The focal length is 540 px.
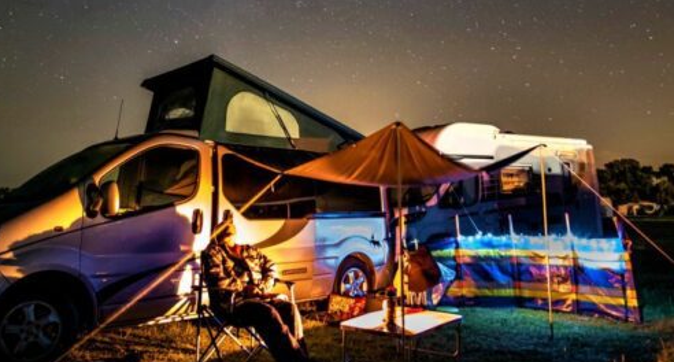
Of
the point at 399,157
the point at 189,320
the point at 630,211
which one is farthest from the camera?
the point at 630,211

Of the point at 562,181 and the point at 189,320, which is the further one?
the point at 562,181

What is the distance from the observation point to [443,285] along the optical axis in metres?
8.20

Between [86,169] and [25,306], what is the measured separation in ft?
4.83

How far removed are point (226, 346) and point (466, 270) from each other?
12.8ft

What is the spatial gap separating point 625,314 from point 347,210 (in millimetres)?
3695

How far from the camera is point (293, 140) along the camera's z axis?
28.4ft

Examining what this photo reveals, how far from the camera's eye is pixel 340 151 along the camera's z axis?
589cm

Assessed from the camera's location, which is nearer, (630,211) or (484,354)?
(484,354)

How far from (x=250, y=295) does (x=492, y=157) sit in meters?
8.20

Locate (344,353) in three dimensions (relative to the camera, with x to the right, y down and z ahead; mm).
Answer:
(58, 1527, 4890)

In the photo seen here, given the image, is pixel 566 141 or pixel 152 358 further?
pixel 566 141

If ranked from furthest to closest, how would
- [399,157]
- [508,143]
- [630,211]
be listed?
[630,211]
[508,143]
[399,157]

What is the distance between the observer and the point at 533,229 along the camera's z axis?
1162cm

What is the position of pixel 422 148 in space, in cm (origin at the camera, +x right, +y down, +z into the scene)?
(90, -35, 571)

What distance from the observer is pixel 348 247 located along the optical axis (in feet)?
24.7

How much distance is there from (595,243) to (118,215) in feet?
19.0

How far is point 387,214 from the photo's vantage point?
8.26 m

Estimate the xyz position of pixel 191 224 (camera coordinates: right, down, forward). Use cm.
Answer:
(-164, 48, 594)

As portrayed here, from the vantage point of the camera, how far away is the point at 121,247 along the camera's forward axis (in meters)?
5.43

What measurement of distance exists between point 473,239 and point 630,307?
2.17 metres

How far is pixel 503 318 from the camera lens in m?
7.36

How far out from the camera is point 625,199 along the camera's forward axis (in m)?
58.8
